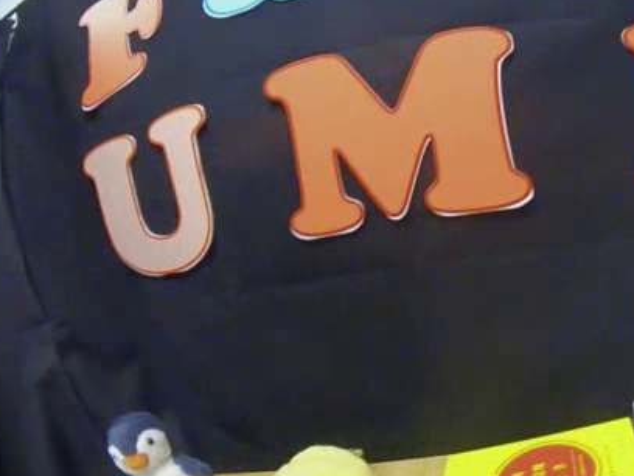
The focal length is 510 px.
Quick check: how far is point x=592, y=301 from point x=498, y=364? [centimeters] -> About 19.2 cm
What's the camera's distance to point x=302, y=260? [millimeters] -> About 841 mm
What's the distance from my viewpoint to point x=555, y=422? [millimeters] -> About 713 mm
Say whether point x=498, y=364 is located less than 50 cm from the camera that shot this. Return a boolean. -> False
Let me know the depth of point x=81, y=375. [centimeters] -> About 106.3 cm
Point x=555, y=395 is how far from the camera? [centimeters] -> About 71.0 cm
